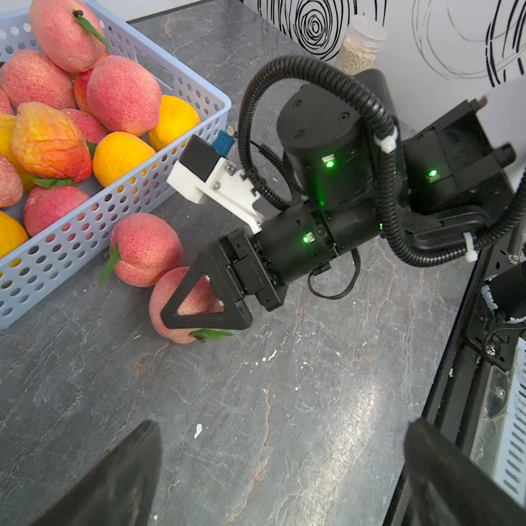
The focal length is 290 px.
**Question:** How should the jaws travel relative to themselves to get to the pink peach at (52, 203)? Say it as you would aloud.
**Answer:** twenty-one centimetres to the left; one centimetre up; twenty-one centimetres forward

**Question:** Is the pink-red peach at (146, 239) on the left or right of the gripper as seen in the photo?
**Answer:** left

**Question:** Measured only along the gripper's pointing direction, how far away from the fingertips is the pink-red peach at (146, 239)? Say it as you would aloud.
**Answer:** twenty centimetres

